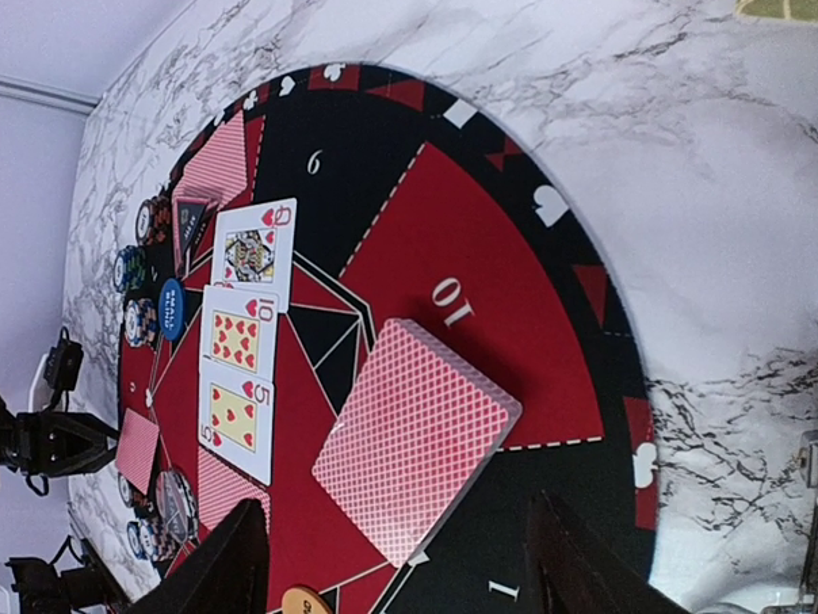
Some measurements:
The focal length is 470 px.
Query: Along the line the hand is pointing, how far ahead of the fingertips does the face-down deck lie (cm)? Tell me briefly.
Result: 6.8cm or so.
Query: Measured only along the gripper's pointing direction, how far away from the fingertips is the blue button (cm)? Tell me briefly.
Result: Close to 23.2cm.
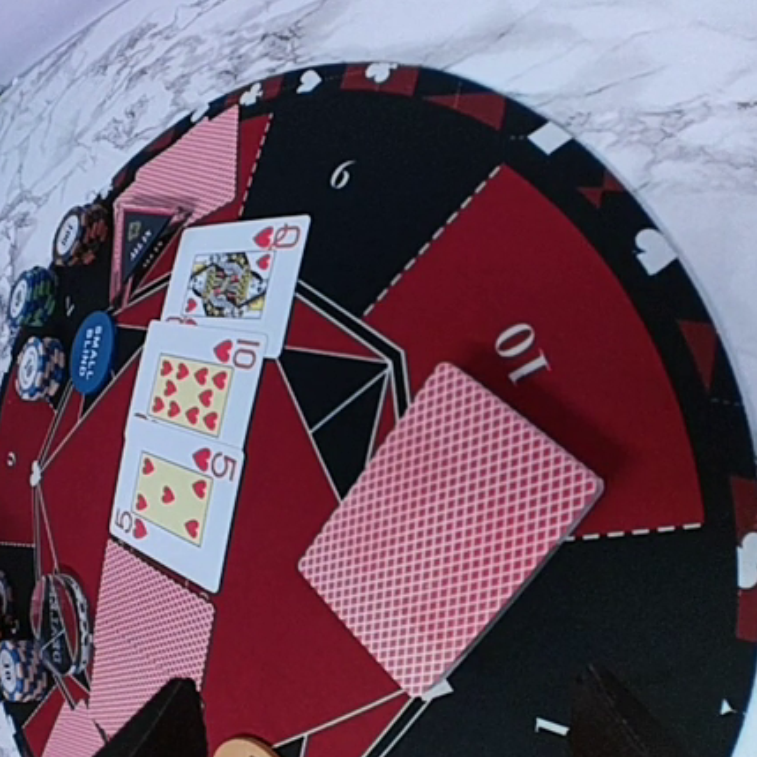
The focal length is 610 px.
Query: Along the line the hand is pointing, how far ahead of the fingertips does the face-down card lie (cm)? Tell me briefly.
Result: 8.4cm or so.
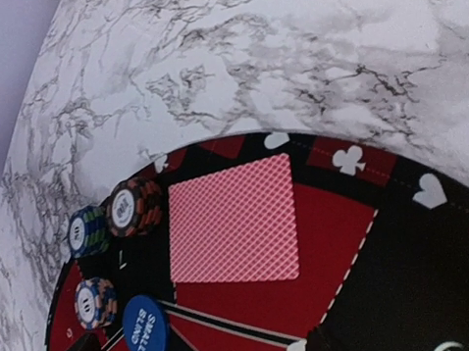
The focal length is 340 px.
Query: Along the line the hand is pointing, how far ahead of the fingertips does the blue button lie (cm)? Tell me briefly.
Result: 8.4cm or so.
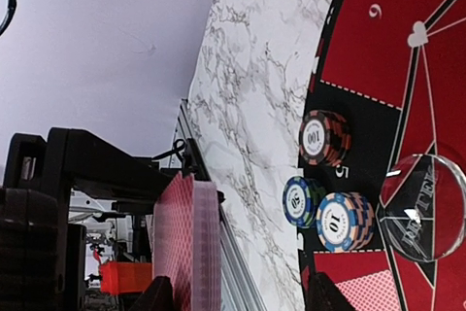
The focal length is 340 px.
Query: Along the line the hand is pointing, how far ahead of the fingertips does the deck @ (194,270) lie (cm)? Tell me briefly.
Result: 0.7cm or so.
